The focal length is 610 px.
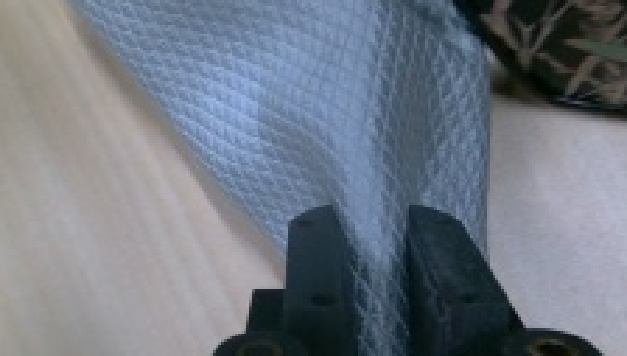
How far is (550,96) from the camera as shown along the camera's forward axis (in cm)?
12.7

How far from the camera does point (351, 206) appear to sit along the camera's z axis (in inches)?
3.34

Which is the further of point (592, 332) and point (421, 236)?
point (592, 332)

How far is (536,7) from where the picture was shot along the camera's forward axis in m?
0.103

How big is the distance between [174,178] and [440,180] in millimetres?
71

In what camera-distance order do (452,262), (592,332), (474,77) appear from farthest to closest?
(592,332) > (474,77) > (452,262)

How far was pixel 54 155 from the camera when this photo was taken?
150 mm

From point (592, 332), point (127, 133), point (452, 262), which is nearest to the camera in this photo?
point (452, 262)

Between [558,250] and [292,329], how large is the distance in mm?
79

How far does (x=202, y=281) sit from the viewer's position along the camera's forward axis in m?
0.138

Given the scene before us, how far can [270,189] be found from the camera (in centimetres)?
10.1

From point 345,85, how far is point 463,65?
2.2 centimetres

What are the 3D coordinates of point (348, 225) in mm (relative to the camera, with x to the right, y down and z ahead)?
(5, 7, 85)

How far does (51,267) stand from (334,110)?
0.092 m

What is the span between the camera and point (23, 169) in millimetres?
150

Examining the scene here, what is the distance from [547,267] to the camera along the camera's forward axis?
12.7cm

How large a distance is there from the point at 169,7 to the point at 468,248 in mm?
61

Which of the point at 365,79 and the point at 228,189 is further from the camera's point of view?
the point at 228,189

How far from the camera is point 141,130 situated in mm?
147

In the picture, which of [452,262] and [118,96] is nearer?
[452,262]

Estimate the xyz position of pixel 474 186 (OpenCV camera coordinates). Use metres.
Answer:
(0.026, 0.001, 0.098)

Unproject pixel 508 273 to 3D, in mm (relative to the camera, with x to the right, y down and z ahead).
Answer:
(41, 20, 128)

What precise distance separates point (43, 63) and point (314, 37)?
0.302 feet
